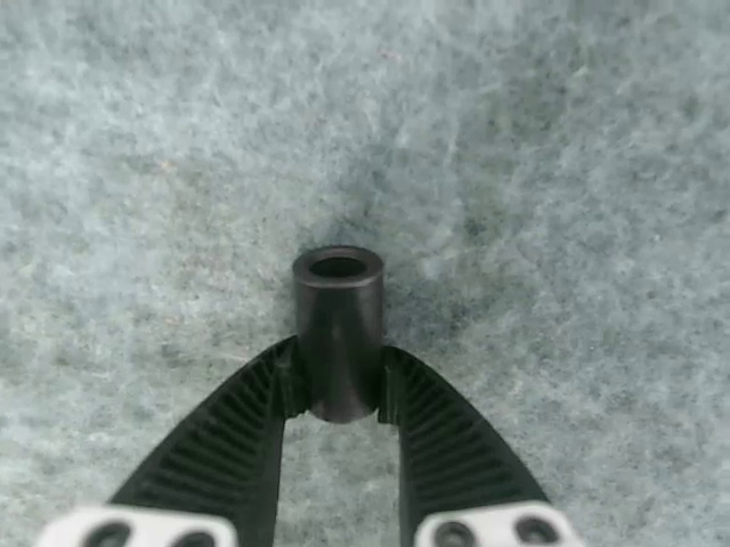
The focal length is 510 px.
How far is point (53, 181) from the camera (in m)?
0.11
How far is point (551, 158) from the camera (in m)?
0.11
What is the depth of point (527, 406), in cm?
12.9
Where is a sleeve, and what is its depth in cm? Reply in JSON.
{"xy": [338, 319], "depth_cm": 10.3}
